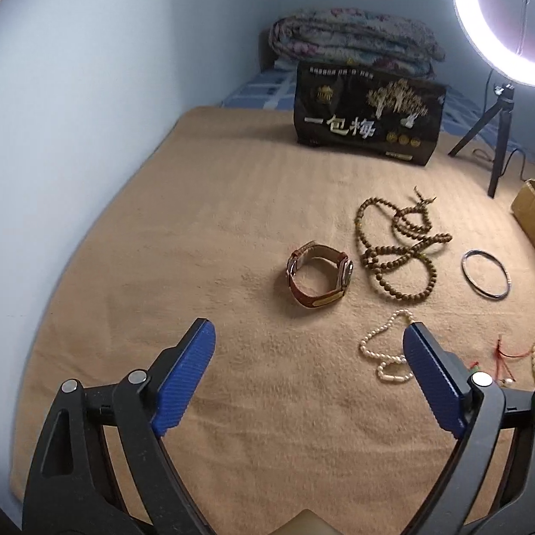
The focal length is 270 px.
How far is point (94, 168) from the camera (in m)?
0.262
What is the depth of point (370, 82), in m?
0.328
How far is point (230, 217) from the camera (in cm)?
28.8
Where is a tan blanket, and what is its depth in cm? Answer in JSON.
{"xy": [291, 423], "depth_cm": 15.9}
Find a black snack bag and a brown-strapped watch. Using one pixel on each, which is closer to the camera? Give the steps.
Black snack bag: at (385, 113), depth ≈ 35.6 cm
Brown-strapped watch: at (313, 249), depth ≈ 24.4 cm
Comparison: 24.4 < 35.6
Closer to the camera: brown-strapped watch
